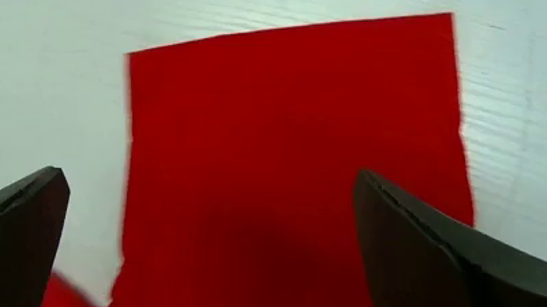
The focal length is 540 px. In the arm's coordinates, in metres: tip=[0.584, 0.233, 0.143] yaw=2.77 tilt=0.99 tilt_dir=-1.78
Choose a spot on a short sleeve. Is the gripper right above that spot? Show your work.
Short sleeve: pixel (299, 143)
Where the gripper would land: (274, 176)
Error right in the picture: about 0.012 m
Error up in the picture: about 0.015 m
Picture right, in the arm's axes = (cos(yaw), sin(yaw)) = (cos(2.77), sin(2.77)) = (-0.932, 0.363)
Picture up, in the arm's axes = (-sin(yaw), cos(yaw)) = (-0.363, -0.932)
Move = error right * picture right + error up * picture up = 0.012 * (-0.932, 0.363) + 0.015 * (-0.363, -0.932) = (-0.017, -0.010) m
Target = tip + move = (0.584, 0.233) + (-0.017, -0.010) = (0.567, 0.223) m
Length of the move = sqrt((-0.017)^2 + (-0.010)^2) = 0.01972 m
Lined up (within 0.02 m)? 0.01972 < 0.02, so yes
